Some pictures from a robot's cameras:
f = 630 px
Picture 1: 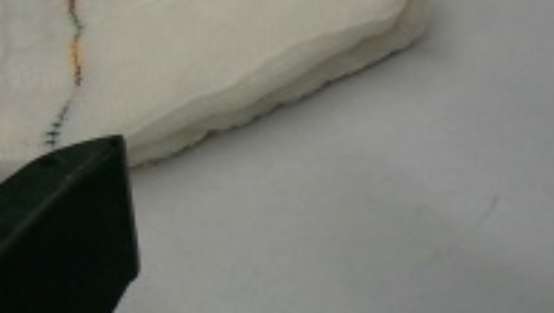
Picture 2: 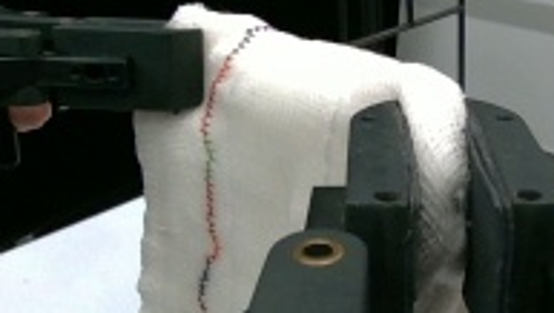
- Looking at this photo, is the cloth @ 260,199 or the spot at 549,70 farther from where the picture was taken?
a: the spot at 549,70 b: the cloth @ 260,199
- a
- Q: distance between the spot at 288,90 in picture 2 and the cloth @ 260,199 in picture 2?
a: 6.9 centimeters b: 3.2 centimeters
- b
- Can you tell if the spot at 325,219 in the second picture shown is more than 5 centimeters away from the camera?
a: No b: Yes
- b
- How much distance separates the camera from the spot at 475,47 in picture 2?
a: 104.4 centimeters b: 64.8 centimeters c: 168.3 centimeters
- c
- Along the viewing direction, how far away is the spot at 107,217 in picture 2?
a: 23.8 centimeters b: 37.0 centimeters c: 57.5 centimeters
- c
